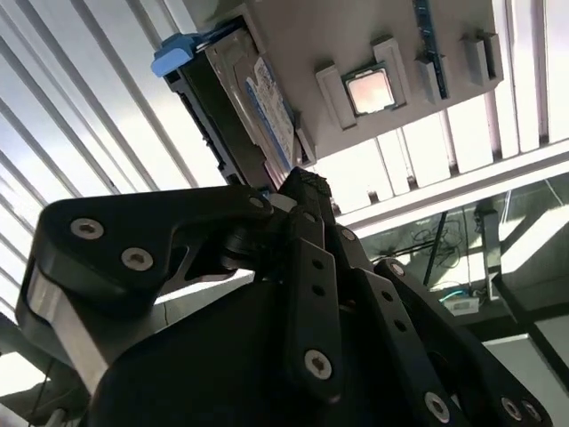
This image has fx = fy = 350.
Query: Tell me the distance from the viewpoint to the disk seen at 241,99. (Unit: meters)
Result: about 0.164 m
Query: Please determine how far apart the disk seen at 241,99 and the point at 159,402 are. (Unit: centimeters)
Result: about 13.7 cm
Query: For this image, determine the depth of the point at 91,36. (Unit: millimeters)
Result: about 282 mm
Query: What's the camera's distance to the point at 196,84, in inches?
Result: about 5.9 in
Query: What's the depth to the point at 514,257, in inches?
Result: about 56.4 in
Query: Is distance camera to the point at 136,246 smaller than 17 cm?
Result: yes
